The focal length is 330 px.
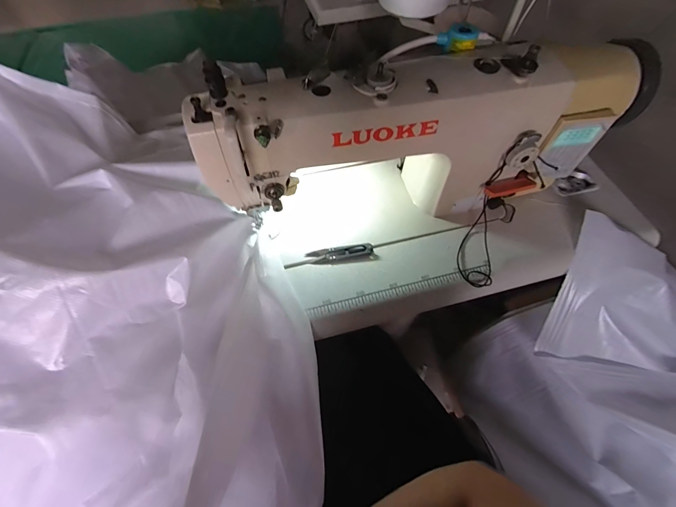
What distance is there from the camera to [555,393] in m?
0.606

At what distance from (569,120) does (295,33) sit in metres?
2.076

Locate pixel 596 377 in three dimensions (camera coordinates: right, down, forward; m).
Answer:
(0.444, 0.213, 0.559)

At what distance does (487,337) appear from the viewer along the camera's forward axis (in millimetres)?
715

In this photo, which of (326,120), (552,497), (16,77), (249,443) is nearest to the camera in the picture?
(326,120)

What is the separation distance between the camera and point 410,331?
1.244 metres

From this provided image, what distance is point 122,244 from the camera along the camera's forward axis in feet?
1.348

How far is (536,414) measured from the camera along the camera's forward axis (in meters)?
0.630

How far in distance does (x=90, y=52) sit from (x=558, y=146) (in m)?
1.319

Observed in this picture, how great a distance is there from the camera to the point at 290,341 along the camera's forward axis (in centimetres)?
43.0

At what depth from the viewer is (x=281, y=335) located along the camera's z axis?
1.418ft

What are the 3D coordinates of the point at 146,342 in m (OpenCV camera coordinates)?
(-0.238, 0.110, 0.404)

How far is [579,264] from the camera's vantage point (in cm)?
51.8

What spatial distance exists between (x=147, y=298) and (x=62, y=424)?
15.1cm

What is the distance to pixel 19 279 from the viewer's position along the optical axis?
336mm

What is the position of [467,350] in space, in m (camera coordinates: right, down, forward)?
(0.307, 0.229, 0.773)

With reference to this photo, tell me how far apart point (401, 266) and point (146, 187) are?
375mm

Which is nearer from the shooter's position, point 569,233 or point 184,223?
point 184,223

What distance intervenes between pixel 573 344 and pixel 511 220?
0.810 feet

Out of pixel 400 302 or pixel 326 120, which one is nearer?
pixel 326 120

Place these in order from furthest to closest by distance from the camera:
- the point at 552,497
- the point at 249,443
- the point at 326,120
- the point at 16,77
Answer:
the point at 552,497, the point at 16,77, the point at 249,443, the point at 326,120

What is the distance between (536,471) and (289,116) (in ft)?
2.574
